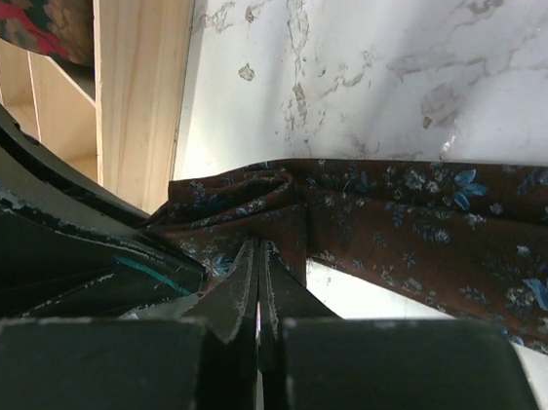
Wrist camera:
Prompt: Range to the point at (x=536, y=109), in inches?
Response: 4.1 inches.

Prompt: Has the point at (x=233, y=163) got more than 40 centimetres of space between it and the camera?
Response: Nope.

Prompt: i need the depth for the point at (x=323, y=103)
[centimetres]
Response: 15.3 centimetres.

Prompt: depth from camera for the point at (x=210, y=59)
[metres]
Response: 0.195 metres.

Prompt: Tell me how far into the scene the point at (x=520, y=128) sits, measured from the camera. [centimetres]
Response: 10.7 centimetres.

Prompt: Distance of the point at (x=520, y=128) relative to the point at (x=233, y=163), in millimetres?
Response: 135 millimetres.

